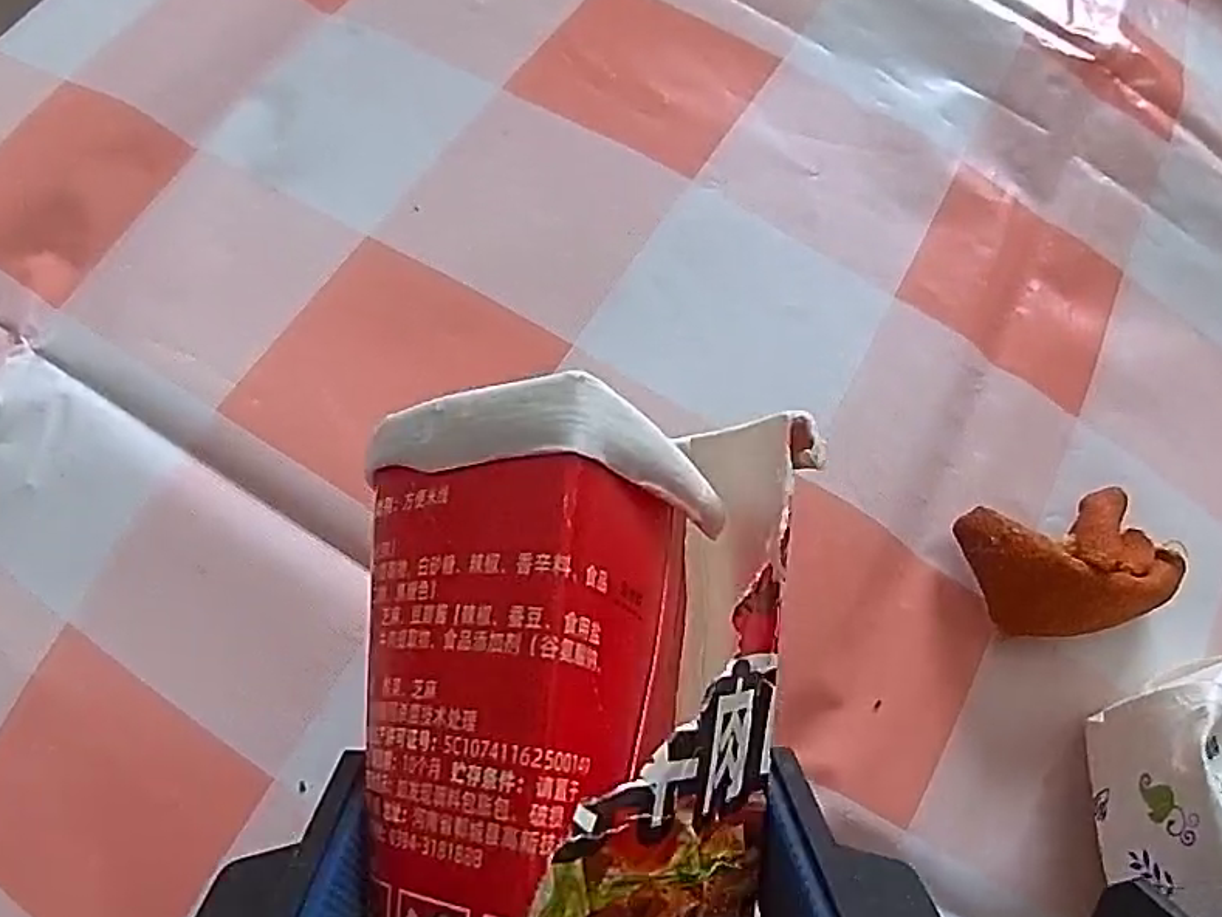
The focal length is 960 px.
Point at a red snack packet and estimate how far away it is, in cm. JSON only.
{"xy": [573, 576], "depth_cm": 9.3}
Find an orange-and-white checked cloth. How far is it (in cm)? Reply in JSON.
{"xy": [660, 53], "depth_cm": 23.3}
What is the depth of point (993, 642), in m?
0.193
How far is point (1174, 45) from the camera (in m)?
0.255
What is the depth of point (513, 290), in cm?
20.9
